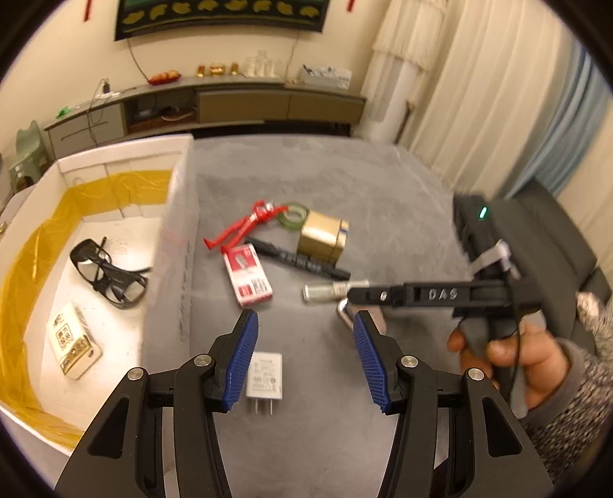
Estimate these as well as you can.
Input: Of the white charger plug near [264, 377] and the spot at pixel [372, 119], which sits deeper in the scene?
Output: the spot at pixel [372, 119]
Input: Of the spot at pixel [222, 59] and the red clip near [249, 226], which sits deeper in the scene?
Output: the spot at pixel [222, 59]
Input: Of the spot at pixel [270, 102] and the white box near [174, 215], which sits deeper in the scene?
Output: the spot at pixel [270, 102]
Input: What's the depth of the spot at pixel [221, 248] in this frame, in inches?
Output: 10.5 in
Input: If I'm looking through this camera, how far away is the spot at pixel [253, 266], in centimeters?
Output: 25.6 cm
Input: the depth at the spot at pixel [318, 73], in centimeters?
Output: 139.2 cm
